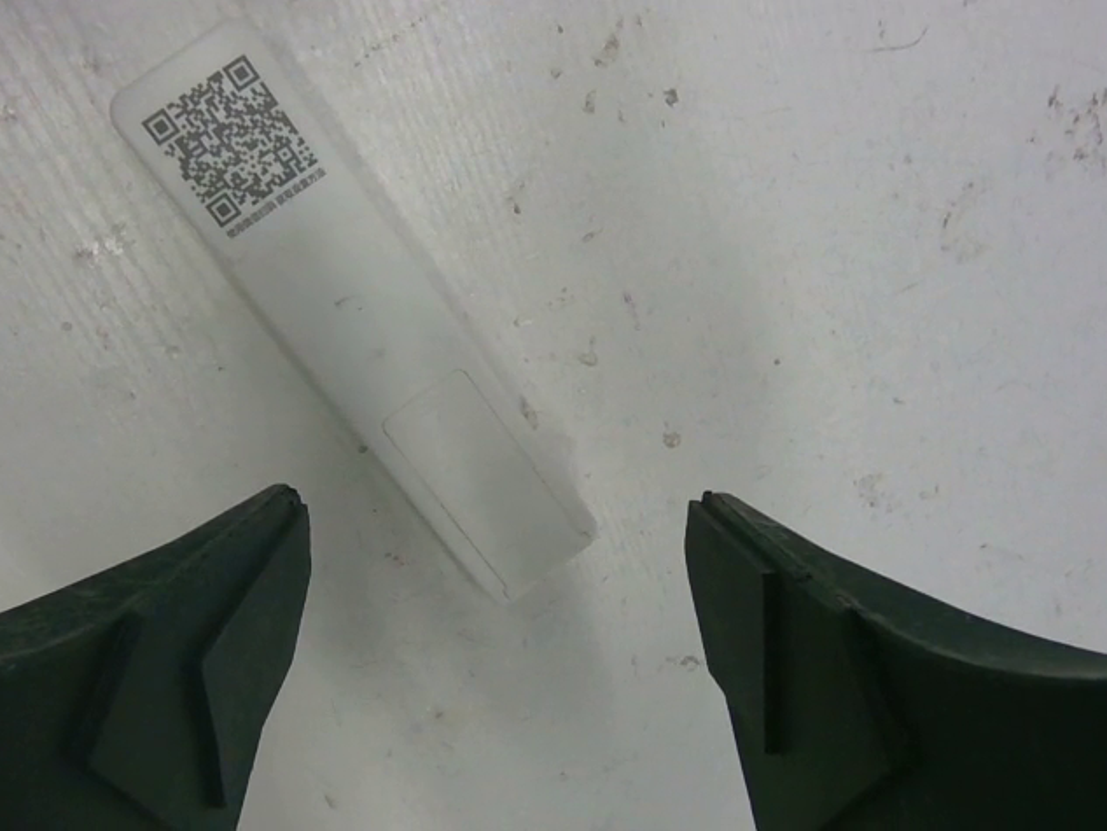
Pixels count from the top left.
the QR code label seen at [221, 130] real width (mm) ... 25
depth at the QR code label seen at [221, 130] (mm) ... 156
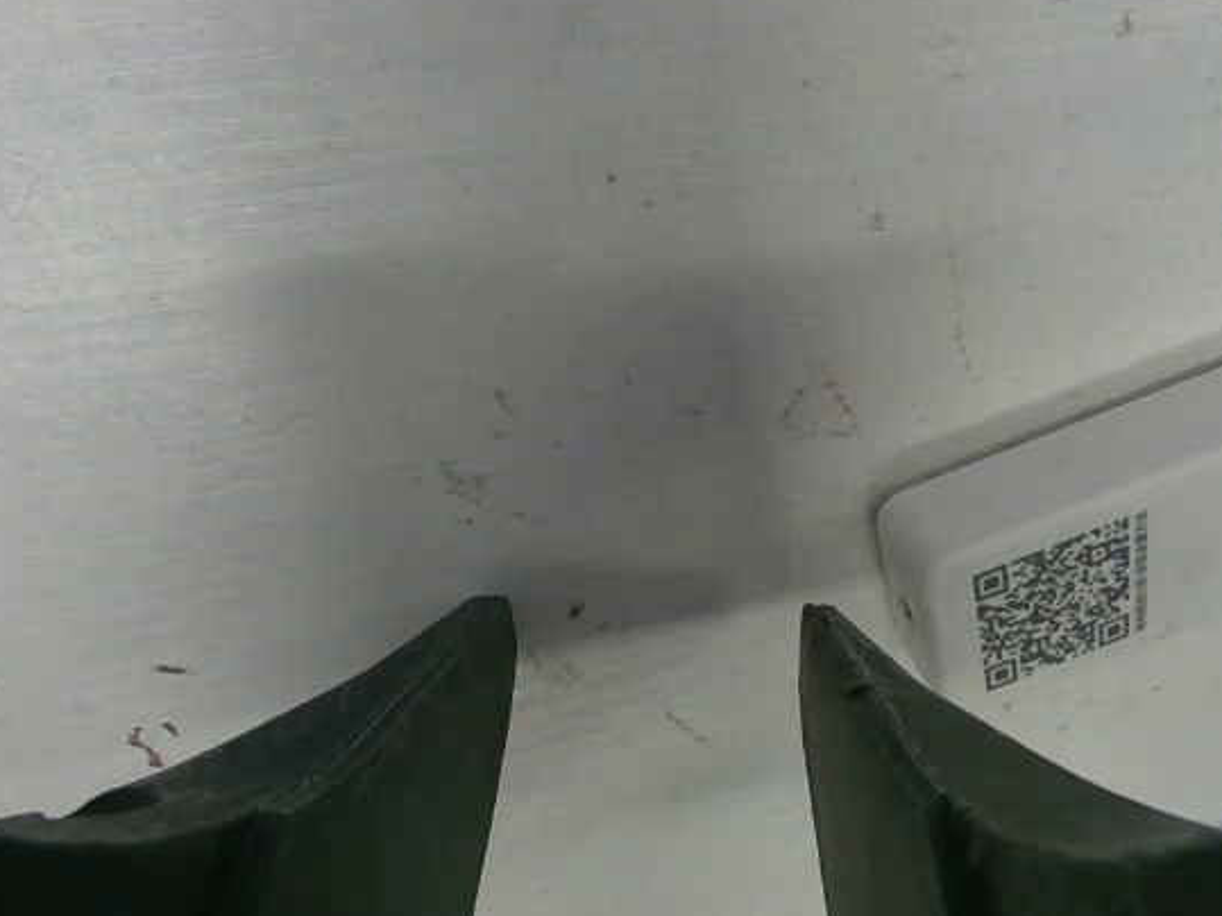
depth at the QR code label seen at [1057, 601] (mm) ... 150
